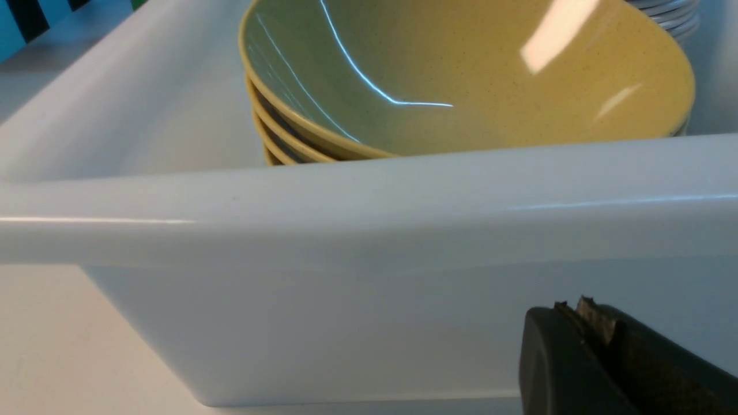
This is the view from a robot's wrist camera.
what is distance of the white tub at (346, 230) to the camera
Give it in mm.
137 millimeters.
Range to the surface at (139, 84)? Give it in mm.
249 millimeters.
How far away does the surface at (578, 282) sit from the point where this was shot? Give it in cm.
17.8 centimeters.
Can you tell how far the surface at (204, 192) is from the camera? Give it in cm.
14.9 centimeters.
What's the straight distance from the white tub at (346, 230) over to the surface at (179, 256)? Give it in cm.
4.8 centimeters.
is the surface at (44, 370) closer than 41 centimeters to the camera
Yes.
